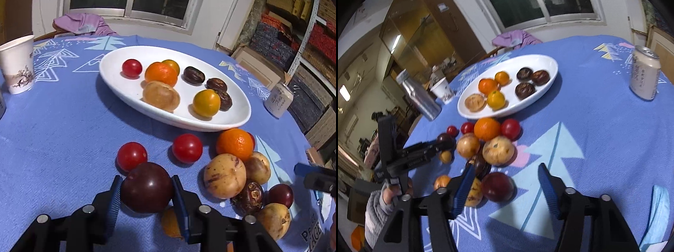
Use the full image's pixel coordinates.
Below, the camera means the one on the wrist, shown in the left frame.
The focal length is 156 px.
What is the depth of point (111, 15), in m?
0.983
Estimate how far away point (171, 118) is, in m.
0.147
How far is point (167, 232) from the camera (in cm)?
10.7
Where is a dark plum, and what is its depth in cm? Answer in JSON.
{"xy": [147, 188], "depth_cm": 9.8}
